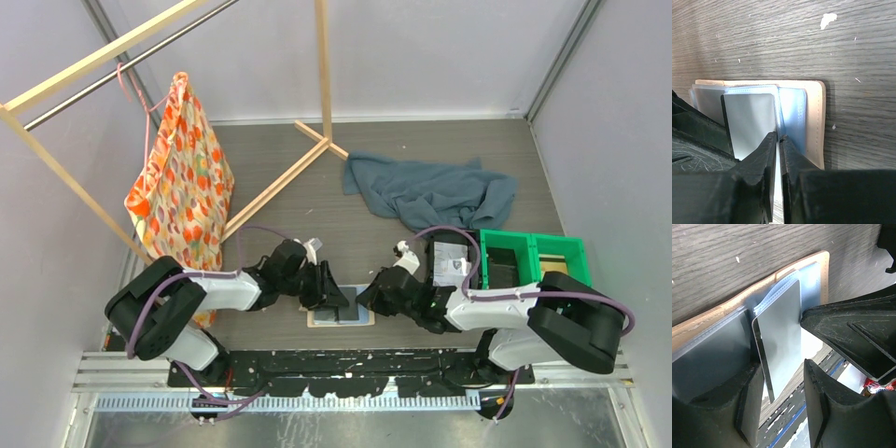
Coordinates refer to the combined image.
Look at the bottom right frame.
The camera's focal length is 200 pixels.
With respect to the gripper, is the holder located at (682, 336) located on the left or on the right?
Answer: left
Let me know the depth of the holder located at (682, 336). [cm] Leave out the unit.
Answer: 9.3
